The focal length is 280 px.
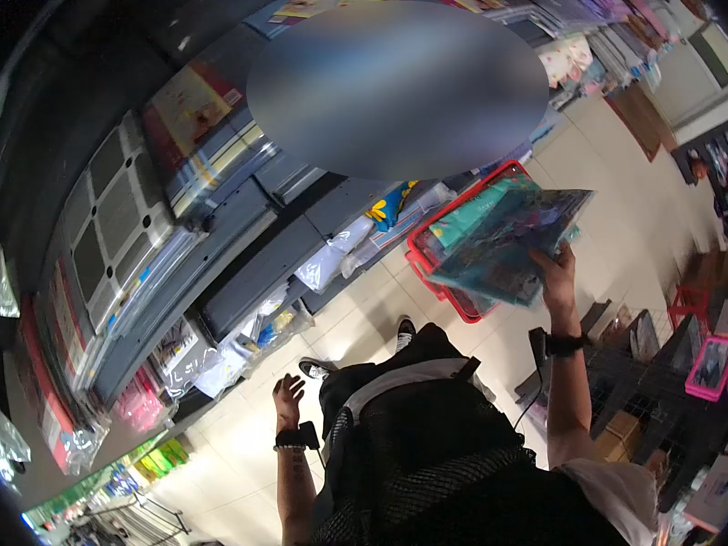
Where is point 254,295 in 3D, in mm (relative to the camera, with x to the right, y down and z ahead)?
(-284, 58, 689)

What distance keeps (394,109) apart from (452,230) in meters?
0.465

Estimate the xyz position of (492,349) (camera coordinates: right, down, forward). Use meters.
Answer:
(0.716, 0.428, 1.403)

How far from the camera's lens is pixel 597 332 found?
108.9cm

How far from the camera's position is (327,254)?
927 millimetres

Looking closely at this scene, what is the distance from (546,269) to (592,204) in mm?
1611

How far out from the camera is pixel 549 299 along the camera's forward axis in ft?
1.310

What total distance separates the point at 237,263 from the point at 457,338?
3.675ft

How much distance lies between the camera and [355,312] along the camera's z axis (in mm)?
1488

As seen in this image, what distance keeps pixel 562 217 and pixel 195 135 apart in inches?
25.77

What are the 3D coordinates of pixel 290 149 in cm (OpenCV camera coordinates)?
(-10.1, -16.7, 34.5)

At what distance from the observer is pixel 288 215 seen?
0.649 m

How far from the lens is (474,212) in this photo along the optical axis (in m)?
0.736

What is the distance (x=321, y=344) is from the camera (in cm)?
149.7

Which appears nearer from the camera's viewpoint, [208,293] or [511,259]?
[511,259]

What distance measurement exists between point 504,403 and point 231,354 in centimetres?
130.2

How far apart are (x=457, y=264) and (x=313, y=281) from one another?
1.685 ft

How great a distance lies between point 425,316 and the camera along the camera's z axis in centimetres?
142.1

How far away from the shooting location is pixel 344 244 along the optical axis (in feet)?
3.045
